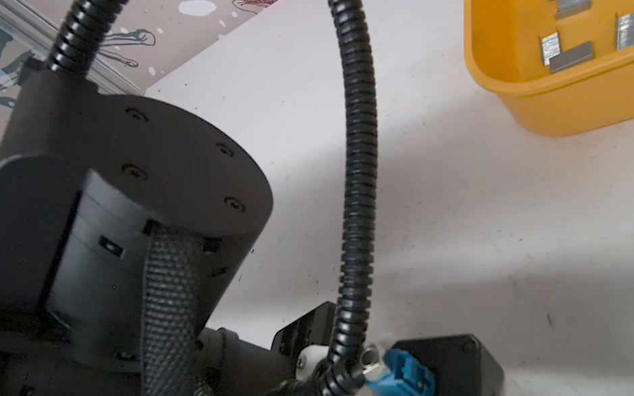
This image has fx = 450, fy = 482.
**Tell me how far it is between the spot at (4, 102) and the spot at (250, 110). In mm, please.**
482 millimeters

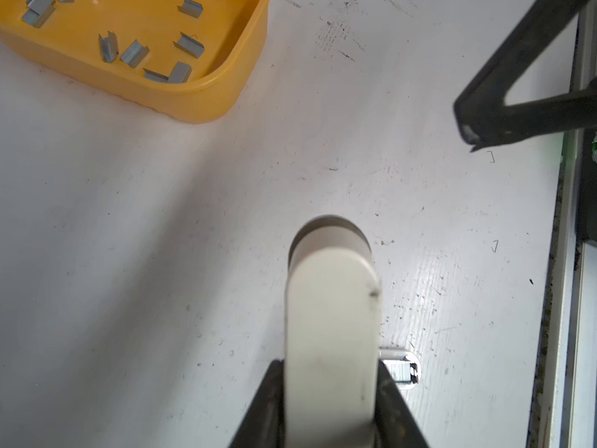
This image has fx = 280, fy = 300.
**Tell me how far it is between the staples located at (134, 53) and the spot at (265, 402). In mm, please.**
326 millimeters

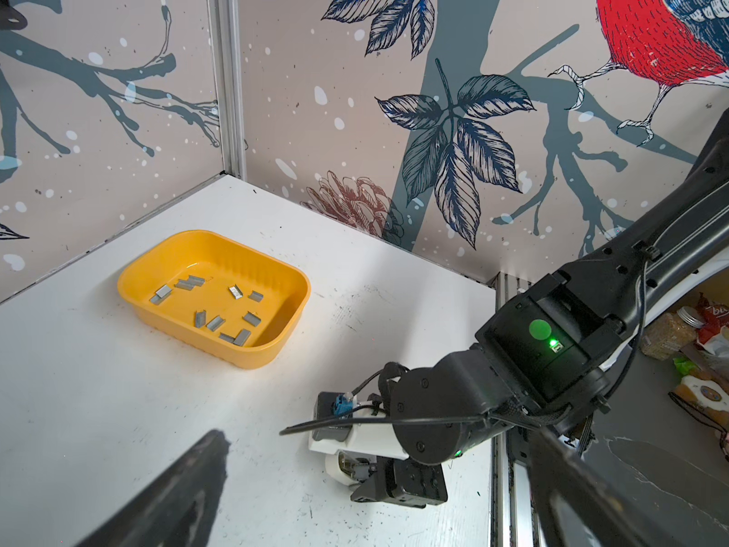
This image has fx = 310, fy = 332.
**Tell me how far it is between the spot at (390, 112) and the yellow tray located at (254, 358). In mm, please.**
484 millimeters

